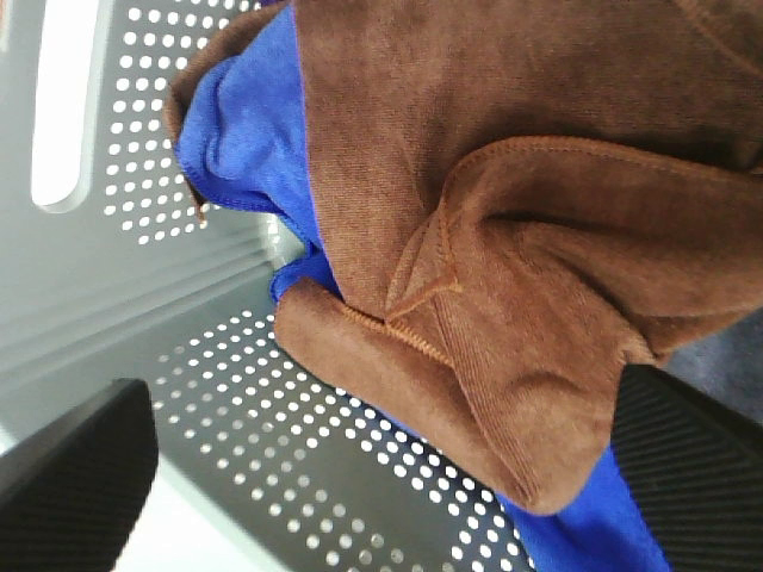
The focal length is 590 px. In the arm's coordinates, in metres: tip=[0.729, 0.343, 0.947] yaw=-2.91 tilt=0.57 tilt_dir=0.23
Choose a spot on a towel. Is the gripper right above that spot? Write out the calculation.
Towel: at (513, 238)
Going straight down, the gripper lands at: (557, 246)
Offset right in the image ~ -0.018 m
Offset up in the image ~ -0.001 m
Image right, in the arm's axes = (cos(yaw), sin(yaw)) = (cos(-2.91), sin(-2.91)) = (-0.973, -0.230)
Image up, in the arm's axes = (-sin(yaw), cos(yaw)) = (0.230, -0.973)
Move = offset right * image right + offset up * image up = -0.018 * (-0.973, -0.230) + (-0.001) * (0.230, -0.973) = (0.017, 0.005) m
Goal = tip + move = (0.729, 0.343) + (0.017, 0.005) = (0.746, 0.348) m
Length of the move = sqrt(0.017**2 + 0.005**2) = 0.018 m
Lined up (within 0.02 m)? 0.018 < 0.02, so yes
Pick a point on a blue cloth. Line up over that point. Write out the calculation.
Blue cloth: at (240, 132)
Going straight down, the gripper lands at: (557, 246)
Offset right in the image ~ -0.159 m
Offset up in the image ~ 0.026 m
Image right, in the arm's axes = (cos(yaw), sin(yaw)) = (cos(-2.91), sin(-2.91)) = (-0.973, -0.230)
Image up, in the arm's axes = (-sin(yaw), cos(yaw)) = (0.230, -0.973)
Move = offset right * image right + offset up * image up = -0.159 * (-0.973, -0.230) + 0.026 * (0.230, -0.973) = (0.161, 0.011) m
Goal = tip + move = (0.729, 0.343) + (0.161, 0.011) = (0.890, 0.354) m
Length of the move = sqrt(0.161**2 + 0.011**2) = 0.161 m
Lined up before moving (within 0.02 m)? 0.161 >= 0.02, so no
